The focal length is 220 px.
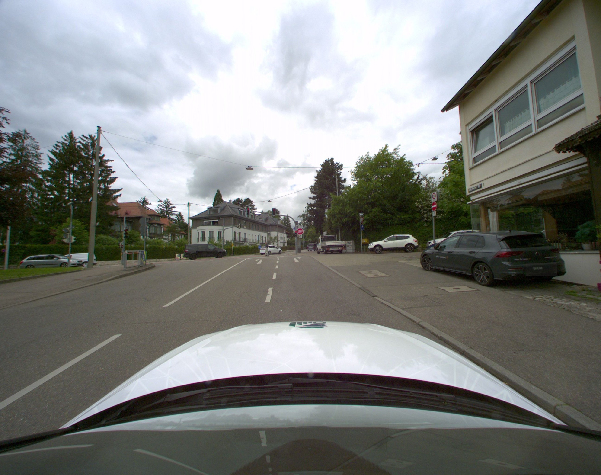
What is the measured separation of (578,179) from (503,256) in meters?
3.00

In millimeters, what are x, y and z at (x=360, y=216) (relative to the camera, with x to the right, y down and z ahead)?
(5651, -1928, 22587)

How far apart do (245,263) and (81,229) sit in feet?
113

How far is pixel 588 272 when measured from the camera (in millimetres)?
5499

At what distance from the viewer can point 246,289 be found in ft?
21.8

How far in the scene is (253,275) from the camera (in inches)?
368

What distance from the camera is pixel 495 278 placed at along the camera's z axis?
5.78 meters

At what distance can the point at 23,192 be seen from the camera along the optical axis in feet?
40.6

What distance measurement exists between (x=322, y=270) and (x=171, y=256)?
36.4m

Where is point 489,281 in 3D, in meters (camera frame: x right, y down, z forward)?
(4.88, 1.19, 5.94)

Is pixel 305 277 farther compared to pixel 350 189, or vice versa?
pixel 350 189

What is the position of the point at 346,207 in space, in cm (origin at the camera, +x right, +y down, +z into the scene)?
(453, -300, 2406)

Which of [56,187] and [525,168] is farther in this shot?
[56,187]

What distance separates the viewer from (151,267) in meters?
14.9

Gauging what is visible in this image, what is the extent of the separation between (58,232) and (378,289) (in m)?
46.9

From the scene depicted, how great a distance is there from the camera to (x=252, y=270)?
431 inches

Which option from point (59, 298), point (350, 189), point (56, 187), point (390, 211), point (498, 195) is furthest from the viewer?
point (56, 187)

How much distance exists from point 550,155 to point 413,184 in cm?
1662

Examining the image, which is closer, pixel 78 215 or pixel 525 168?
pixel 525 168

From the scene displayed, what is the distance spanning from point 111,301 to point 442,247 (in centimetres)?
1025

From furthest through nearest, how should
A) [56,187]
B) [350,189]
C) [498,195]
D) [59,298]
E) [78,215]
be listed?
[78,215] → [56,187] → [350,189] → [498,195] → [59,298]

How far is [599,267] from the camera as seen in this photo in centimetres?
468

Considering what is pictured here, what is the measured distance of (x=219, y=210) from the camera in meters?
57.6
